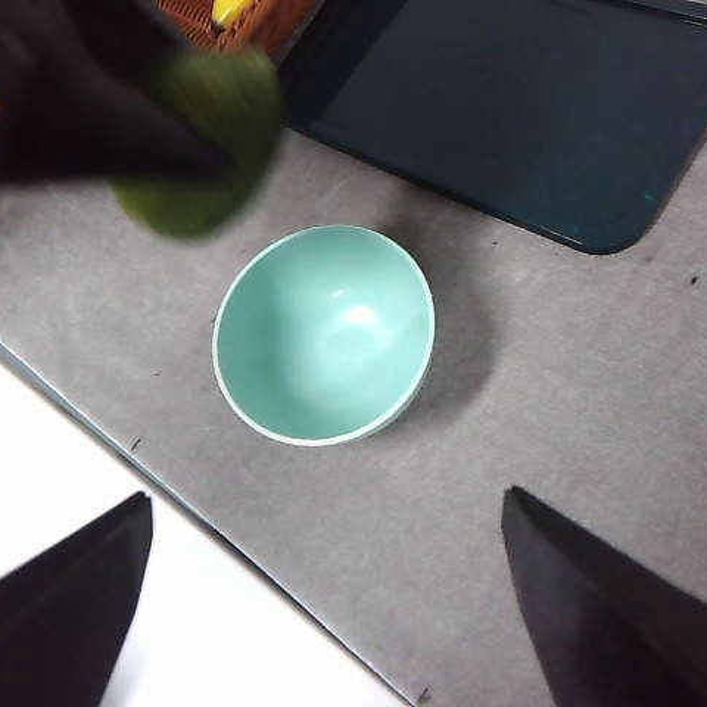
> Lateral offset direction of the avocado at 242,124 relative to the TCP: left or right? Return JSON.
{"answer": "left"}
> I want to know the distance between the gripper fingertips and the empty bowl at 326,336. Use mm. A rough figure will do. Return JSON.
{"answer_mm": 275}
> Looking down the gripper's axis, how far ahead of the tips is the avocado at 242,124, in mm? A rough figure will do. Return JSON.
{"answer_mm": 134}
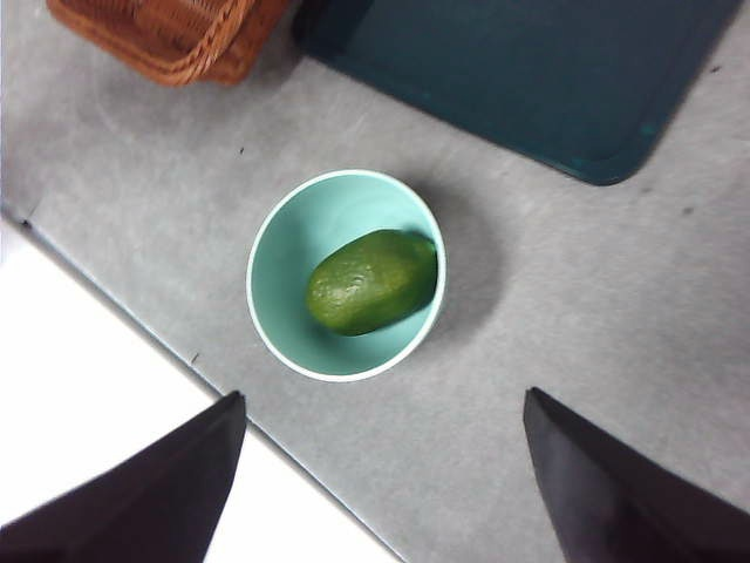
> Lateral offset direction of the bowl at 280,246 relative to the TCP: left or right? Return JSON.
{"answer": "left"}
> I want to know the distance between the gripper fingertips and the avocado at 372,283. Use mm. A rough figure will do. Return JSON.
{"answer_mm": 171}
> Looking down the gripper's axis, how far ahead of the tips is the bowl at 280,246, in mm? A rough figure will do. Return JSON.
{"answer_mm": 207}
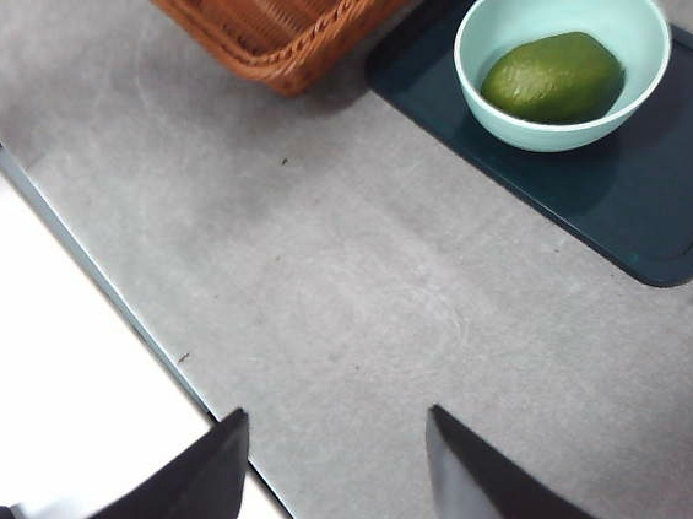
> Lateral offset direction of the avocado at 552,76 relative to the TCP: left or right? Return JSON.
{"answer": "right"}
> Looking down the gripper's axis, how far ahead of the tips is the avocado at 552,76, in mm? A rough figure will do. Return JSON.
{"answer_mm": 243}
